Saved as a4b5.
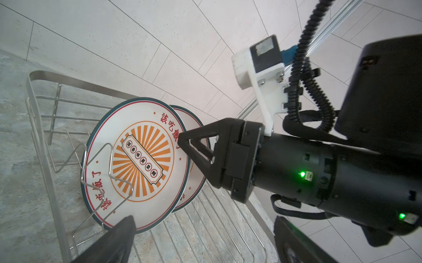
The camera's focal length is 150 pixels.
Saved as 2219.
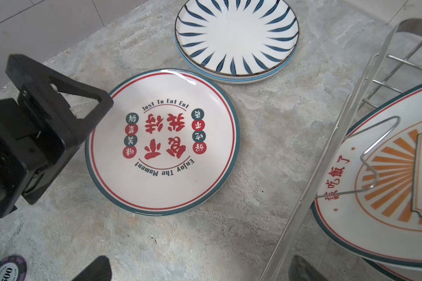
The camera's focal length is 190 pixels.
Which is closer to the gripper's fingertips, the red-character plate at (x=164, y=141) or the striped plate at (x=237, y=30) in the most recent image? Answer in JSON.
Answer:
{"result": "red-character plate"}
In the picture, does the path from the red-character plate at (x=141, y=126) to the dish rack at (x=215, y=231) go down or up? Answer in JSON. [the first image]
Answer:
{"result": "down"}
